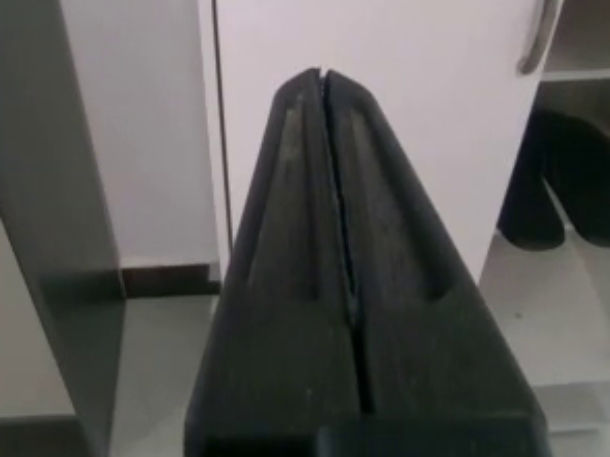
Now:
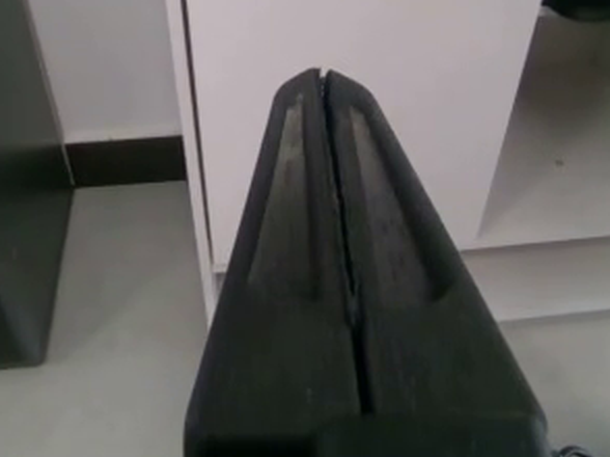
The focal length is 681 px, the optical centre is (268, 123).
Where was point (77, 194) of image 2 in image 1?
[128, 303]
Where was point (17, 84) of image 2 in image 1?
[91, 243]
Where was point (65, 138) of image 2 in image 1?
[121, 263]
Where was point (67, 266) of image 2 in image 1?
[123, 372]
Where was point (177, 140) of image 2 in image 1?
[212, 264]
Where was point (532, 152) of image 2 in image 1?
[497, 304]
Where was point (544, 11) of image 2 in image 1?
[498, 231]
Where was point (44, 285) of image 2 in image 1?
[107, 395]
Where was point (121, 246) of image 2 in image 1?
[166, 354]
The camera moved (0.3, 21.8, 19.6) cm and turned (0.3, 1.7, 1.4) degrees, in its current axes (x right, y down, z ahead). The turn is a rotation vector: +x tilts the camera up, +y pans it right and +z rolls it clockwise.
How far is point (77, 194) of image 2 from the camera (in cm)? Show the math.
Same point in image 1: (128, 303)
Lens distortion: small
Corrected for the turn = (128, 303) rotated by (-0.3, -1.7, -1.4) degrees = (111, 312)
Shift in y = 312 − 194 = 118 px
Pixels from centre = 312 − 123 = 189 px
Depth = (focal length × move down − pixels from centre × move ahead) ÷ shift = (681 × 21.8 − 189 × 19.6) ÷ 118 = (14845.8 − 3704.4) ÷ 118 = 11141.4 ÷ 118 = 94.4 cm
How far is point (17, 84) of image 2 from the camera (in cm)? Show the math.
Same point in image 1: (91, 243)
Lens distortion: small
Corrected for the turn = (91, 243) rotated by (-0.3, -1.7, -1.4) degrees = (72, 252)
Shift in y = 252 − 84 = 168 px
Pixels from centre = 252 − 123 = 129 px
Depth = (focal length × move down − pixels from centre × move ahead) ÷ shift = (681 × 21.8 − 129 × 19.6) ÷ 168 = (14845.8 − 2528.4) ÷ 168 = 12317.4 ÷ 168 = 73.3 cm
